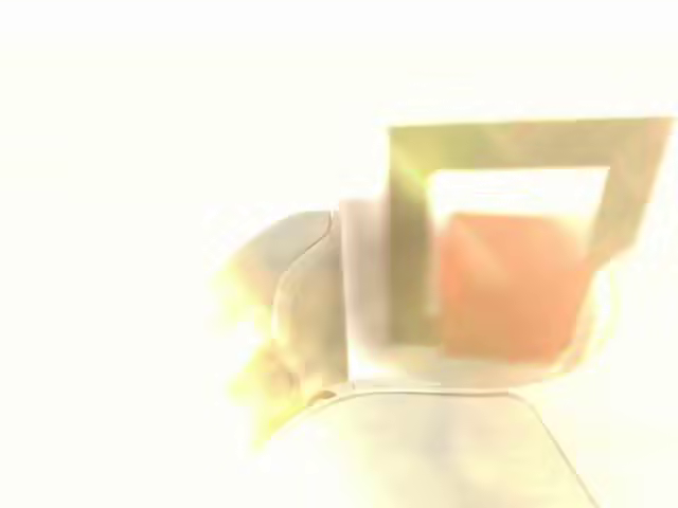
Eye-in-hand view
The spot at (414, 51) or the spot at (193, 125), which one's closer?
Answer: The spot at (414, 51)
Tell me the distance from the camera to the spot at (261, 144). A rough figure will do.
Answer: Approximately 17 cm
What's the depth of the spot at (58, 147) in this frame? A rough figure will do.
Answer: Approximately 18 cm
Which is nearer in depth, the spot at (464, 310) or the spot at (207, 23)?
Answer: The spot at (207, 23)
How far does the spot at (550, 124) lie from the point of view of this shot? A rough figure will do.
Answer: Approximately 14 cm
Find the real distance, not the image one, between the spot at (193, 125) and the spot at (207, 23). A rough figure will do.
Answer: Approximately 4 cm
